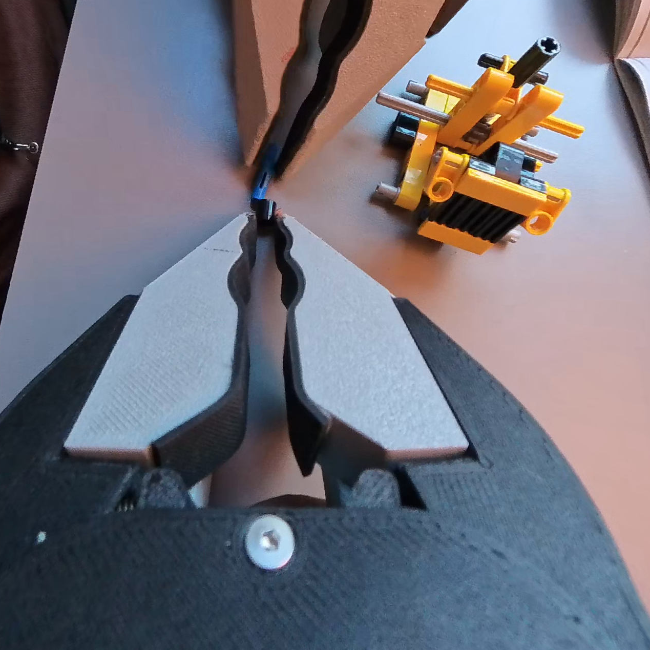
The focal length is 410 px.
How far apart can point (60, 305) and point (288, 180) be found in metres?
0.094

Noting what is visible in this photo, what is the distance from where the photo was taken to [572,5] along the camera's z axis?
0.187 meters

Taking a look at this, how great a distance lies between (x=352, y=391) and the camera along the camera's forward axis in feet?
0.255

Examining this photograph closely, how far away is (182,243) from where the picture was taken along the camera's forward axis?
0.142m

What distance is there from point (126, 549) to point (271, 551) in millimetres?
18

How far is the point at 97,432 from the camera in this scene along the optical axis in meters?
0.065

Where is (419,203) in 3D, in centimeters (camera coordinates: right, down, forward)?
(3.6, -4.9, 16.3)

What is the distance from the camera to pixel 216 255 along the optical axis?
0.346 feet

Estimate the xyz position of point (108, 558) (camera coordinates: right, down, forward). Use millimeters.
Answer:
(-26, 27, 50)

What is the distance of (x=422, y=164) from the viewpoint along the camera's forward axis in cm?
15.6

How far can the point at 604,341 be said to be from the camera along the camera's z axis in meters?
0.173

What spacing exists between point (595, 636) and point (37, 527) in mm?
66

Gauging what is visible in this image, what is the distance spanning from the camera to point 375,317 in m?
0.094

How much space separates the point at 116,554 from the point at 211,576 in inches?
0.46

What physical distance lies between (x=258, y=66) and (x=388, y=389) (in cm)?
10.0

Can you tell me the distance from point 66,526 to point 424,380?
0.061 m

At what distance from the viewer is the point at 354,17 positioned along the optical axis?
0.379ft

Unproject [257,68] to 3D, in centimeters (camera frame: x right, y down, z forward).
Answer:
(-2.0, -7.8, 11.3)
